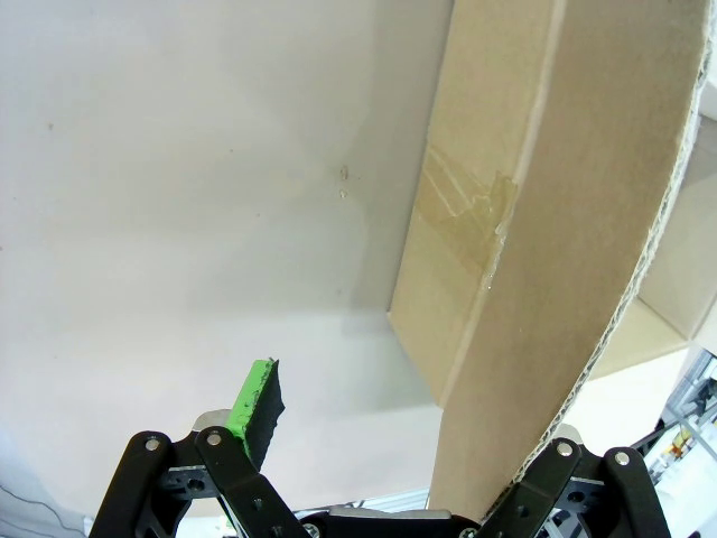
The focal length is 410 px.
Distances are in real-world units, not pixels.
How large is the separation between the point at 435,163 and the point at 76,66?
22.7cm

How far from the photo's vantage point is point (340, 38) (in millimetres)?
212

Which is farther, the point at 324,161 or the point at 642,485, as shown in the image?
the point at 324,161

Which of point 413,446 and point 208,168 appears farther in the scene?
point 413,446

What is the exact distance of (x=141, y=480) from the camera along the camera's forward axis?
0.075m

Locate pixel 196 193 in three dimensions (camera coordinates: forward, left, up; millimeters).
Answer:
(235, 102, 51)

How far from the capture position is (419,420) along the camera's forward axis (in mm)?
418

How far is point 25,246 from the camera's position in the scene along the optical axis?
0.688 feet

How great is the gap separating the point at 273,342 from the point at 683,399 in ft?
5.916

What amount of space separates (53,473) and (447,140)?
49.5 centimetres

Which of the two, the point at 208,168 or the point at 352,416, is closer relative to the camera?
the point at 208,168

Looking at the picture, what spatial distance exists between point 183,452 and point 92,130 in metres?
0.202

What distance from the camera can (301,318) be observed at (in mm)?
306

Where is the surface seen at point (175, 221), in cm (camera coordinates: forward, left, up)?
(24.0, 11.8, 3.4)

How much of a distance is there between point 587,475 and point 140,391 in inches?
12.77

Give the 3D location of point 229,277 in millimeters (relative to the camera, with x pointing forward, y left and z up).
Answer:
(271, 90, -2)

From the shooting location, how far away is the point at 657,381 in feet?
1.080

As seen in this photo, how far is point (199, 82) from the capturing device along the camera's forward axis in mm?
203

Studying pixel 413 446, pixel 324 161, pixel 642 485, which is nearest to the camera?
pixel 642 485

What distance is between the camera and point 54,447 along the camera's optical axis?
0.298 metres

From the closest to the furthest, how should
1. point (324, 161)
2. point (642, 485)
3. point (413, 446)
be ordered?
point (642, 485) → point (324, 161) → point (413, 446)

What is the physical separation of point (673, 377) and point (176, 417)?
510mm

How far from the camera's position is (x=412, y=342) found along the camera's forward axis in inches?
10.84
